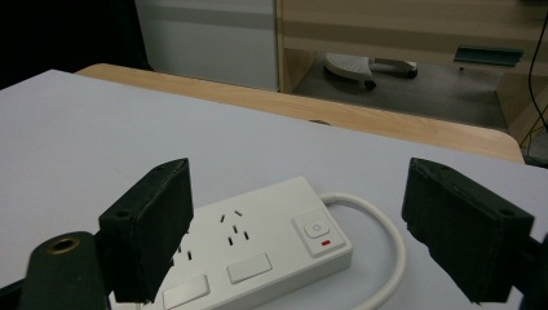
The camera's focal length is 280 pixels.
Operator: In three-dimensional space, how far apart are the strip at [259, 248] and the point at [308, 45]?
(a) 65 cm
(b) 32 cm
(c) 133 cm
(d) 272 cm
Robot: (c) 133 cm
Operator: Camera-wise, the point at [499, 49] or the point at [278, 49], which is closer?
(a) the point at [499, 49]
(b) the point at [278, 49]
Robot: (a) the point at [499, 49]
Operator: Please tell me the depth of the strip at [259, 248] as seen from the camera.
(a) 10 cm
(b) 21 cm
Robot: (b) 21 cm
